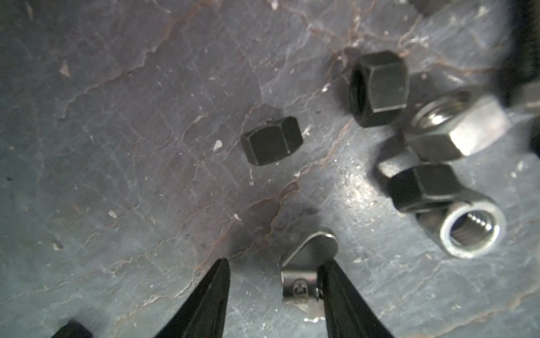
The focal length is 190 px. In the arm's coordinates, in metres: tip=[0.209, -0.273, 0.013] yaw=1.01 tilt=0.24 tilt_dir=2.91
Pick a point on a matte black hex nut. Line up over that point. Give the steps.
Matte black hex nut: pixel (424, 188)
Going straight down, the gripper lands at: (272, 263)
Gap right in the image ≈ 0.052 m
Gap up in the image ≈ 0.048 m
Image right, in the arm's axes = (cos(yaw), sin(yaw)) = (cos(1.01), sin(1.01)) = (0.532, 0.847)
Image up, in the arm's axes = (-sin(yaw), cos(yaw)) = (-0.847, 0.532)
Move = gap right × image right + gap up × image up = 0.052 × (0.532, 0.847) + 0.048 × (-0.847, 0.532) = (-0.013, 0.070) m
New position = tip + move = (0.209, -0.273) + (-0.013, 0.070) = (0.196, -0.203) m
Distance to move = √((-0.013)² + 0.070²) = 0.071 m
Lined up before the move (within 0.02 m)? 0.071 ≥ 0.02, so no
